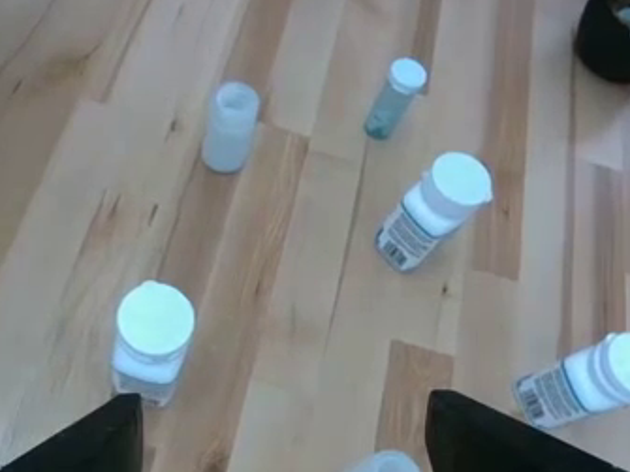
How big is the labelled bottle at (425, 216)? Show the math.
Real size ≈ 9.0 cm
Edges: (384, 258), (480, 162)
Apparent size = sqrt((480 - 384)^2 + (258 - 162)^2) = 136 px
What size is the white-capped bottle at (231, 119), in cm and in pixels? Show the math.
Real size ≈ 6.4 cm
Edges: (222, 172), (239, 83)
Apparent size = sqrt((239 - 222)^2 + (172 - 83)^2) = 91 px
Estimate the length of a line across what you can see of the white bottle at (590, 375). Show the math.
Real size ≈ 3.6 cm
Edges: (583, 351), (600, 410)
Apparent size = sqrt((600 - 583)^2 + (410 - 351)^2) = 61 px
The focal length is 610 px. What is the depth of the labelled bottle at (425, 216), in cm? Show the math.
Depth = focal length * real size / apparent size = 610 * 9.0 / 136 = 40.4 cm
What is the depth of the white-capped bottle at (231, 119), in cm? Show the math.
Depth = focal length * real size / apparent size = 610 * 6.4 / 91 = 42.9 cm
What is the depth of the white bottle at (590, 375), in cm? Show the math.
Depth = focal length * real size / apparent size = 610 * 3.6 / 61 = 36.0 cm
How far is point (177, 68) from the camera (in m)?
0.479
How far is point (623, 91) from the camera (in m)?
0.553
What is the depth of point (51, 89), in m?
0.452
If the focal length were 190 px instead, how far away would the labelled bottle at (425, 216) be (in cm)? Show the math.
Depth = focal length * real size / apparent size = 190 * 9.0 / 136 = 12.6 cm
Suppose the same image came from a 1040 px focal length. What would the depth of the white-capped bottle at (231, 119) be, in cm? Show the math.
Depth = focal length * real size / apparent size = 1040 * 6.4 / 91 = 73.1 cm
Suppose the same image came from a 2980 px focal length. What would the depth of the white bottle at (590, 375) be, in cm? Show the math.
Depth = focal length * real size / apparent size = 2980 * 3.6 / 61 = 175.9 cm
